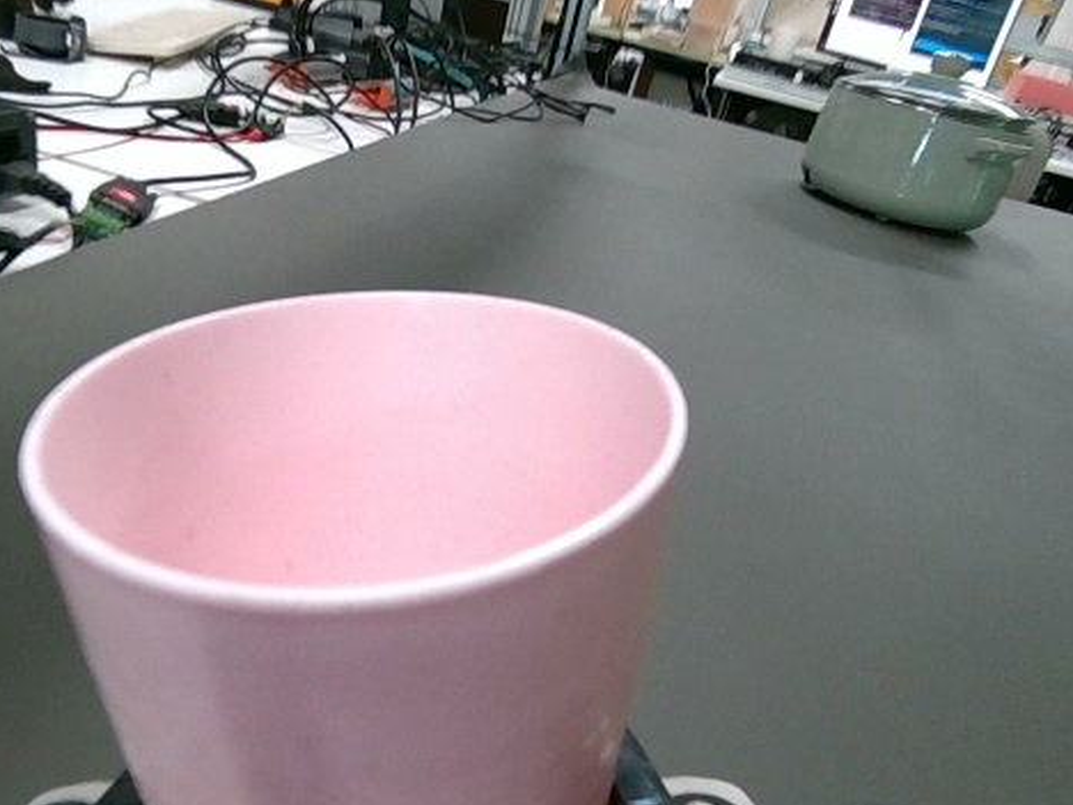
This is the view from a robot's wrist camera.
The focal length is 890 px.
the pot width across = 9.1 inches
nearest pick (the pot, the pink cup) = the pink cup
